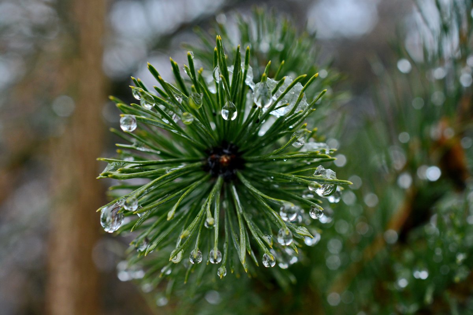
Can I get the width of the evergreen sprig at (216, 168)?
About 2.4 inches across.
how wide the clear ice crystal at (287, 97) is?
Close to 0.4 inches.
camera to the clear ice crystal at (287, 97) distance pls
The clear ice crystal at (287, 97) sits about 3.9 inches away.
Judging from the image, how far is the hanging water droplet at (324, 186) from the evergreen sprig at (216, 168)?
Roughly 1.1 inches in a straight line.
